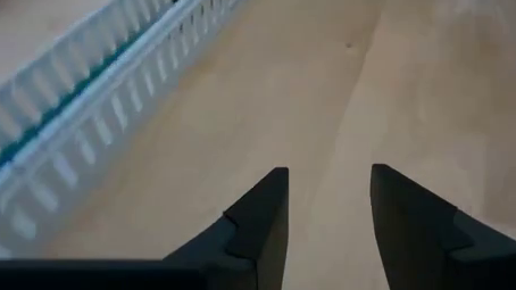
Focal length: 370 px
Prompt: From the camera's perspective on the wrist, up or down to point at the long white slotted plastic channel at (10, 215)?
Response: Down

Prompt: How far must the jaws travel forward to reach the level of the long white slotted plastic channel at (10, 215)?
Response: 4.1cm

Prompt: Is the gripper to the left of the long white slotted plastic channel at (10, 215) in the image? Reply YES or NO.
Response: NO

